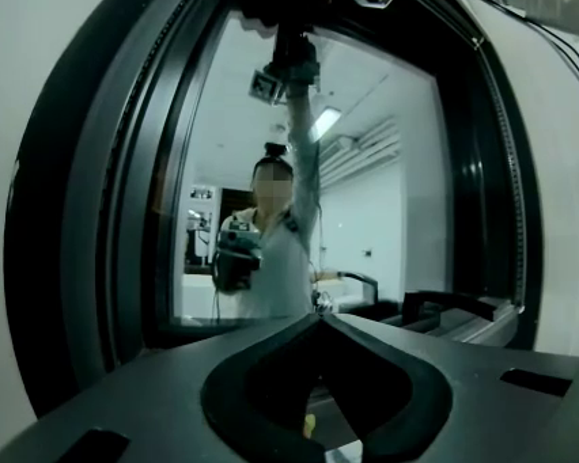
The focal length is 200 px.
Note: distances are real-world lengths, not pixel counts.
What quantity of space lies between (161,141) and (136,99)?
7.4 cm

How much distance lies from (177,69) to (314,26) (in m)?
0.52

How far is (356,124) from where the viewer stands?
2457mm

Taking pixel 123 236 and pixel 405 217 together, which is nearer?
pixel 123 236

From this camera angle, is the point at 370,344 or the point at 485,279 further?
the point at 485,279

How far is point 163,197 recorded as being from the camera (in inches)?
9.41

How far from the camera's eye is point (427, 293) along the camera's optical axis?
0.728 feet

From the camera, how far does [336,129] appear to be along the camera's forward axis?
2.65 m

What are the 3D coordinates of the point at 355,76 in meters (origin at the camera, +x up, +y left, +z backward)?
(1.529, -0.619, -1.628)

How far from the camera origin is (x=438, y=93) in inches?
18.64

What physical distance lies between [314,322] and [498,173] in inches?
21.91

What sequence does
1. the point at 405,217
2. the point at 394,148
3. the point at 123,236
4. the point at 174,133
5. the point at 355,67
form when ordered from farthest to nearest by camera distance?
the point at 394,148, the point at 355,67, the point at 405,217, the point at 174,133, the point at 123,236

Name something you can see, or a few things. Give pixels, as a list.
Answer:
- glass (378,182)

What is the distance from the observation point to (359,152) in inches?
113.49

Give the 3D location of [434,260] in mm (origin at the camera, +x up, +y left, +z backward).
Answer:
(-95, -438, -537)

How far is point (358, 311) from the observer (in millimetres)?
299

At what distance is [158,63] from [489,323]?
55.8cm

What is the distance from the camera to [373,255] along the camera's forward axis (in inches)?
123.12
